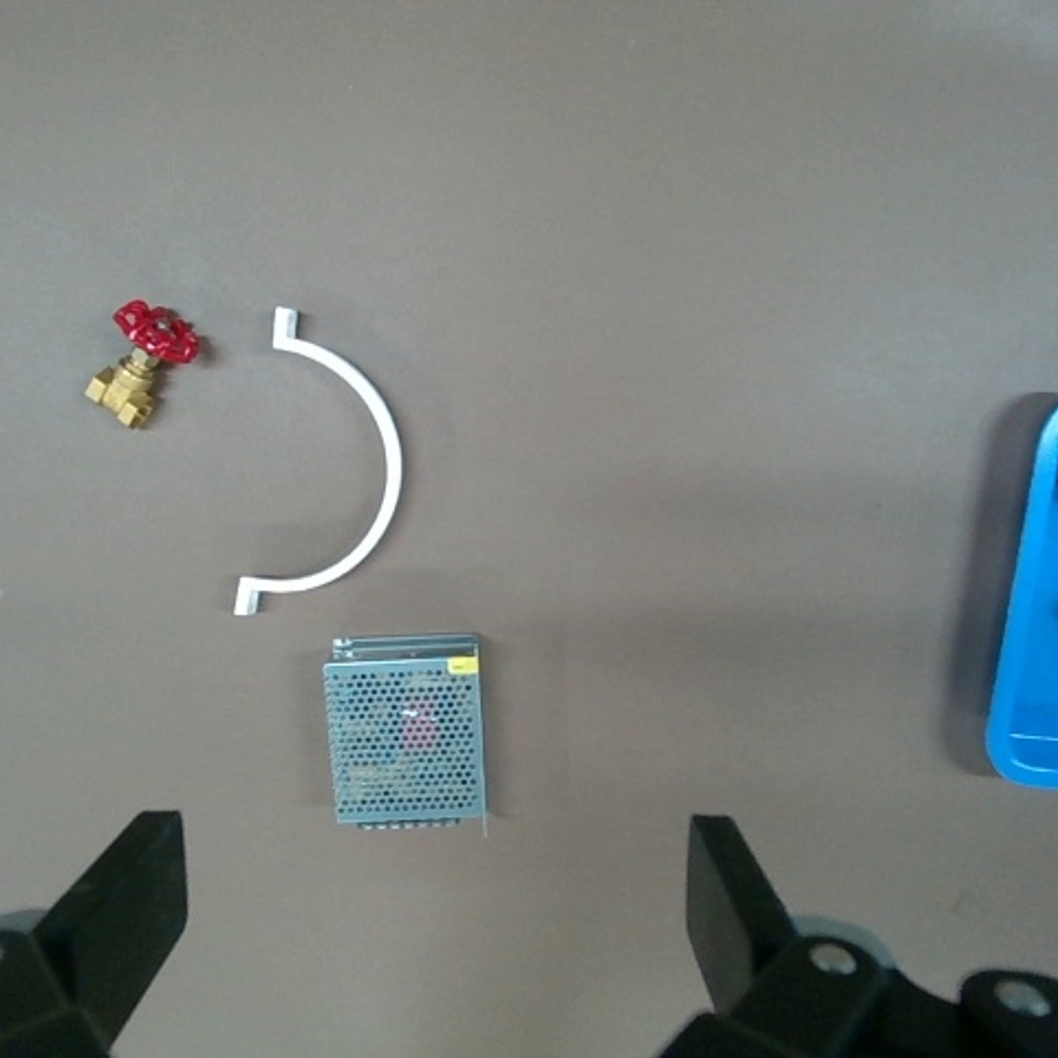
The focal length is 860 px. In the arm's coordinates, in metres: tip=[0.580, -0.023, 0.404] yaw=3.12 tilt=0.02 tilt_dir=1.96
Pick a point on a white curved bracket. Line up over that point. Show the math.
White curved bracket: at (285, 325)
Where the gripper would land: (470, 566)
Error right in the picture ≈ -0.110 m
Error up in the picture ≈ 0.157 m
Picture right, in the arm's axes = (cos(yaw), sin(yaw)) = (cos(3.12), sin(3.12)) = (-1.000, 0.022)
Picture up, in the arm's axes = (-sin(yaw), cos(yaw)) = (-0.022, -1.000)
Move = error right × picture right + error up × picture up = -0.110 × (-1.000, 0.022) + 0.157 × (-0.022, -1.000) = (0.107, -0.159) m
New position = tip + move = (0.580, -0.023) + (0.107, -0.159) = (0.687, -0.182) m
Distance to move = √(0.107² + (-0.159)²) = 0.192 m
Already lined up (within 0.02 m)? 0.192 ≥ 0.02, so no
